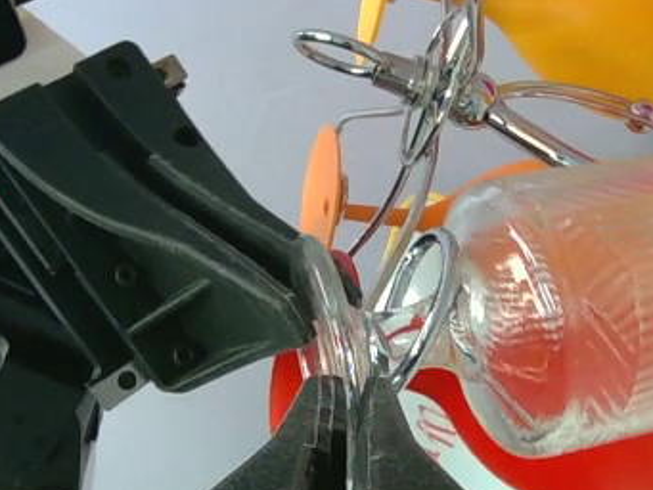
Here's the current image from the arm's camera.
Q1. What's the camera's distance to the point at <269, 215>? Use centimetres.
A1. 19.8 centimetres

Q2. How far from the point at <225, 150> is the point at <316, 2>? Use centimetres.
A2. 14.1 centimetres

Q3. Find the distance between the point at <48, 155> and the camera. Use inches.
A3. 8.6 inches

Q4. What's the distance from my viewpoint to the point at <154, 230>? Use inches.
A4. 7.9 inches

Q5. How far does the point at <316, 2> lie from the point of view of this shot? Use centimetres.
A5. 61.0 centimetres

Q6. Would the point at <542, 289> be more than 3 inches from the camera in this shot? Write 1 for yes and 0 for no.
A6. 1

